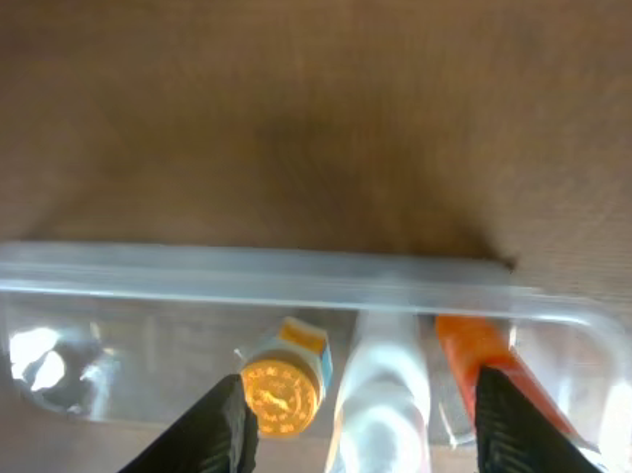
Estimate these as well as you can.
### Need depth of the point at (185, 131) from the camera. I need it in cm.
25.8 cm

### How far is the point at (436, 431) from the point at (185, 131)? I need it in cm.
21.9 cm

### How far away from the viewer does the point at (594, 430) sit? I need it in cm.
25.5 cm

